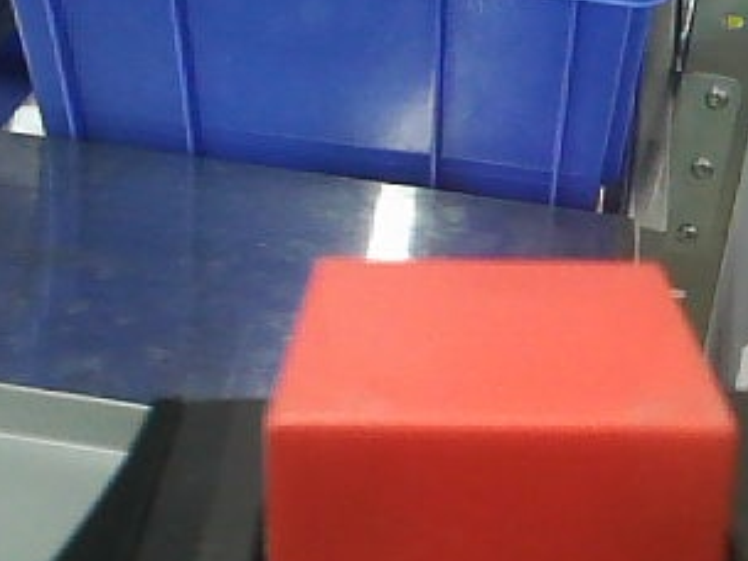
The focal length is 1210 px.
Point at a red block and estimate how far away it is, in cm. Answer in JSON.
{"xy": [500, 436], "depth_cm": 8.2}
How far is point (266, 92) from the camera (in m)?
0.641
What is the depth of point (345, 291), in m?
0.099
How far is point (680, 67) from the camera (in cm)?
76.3
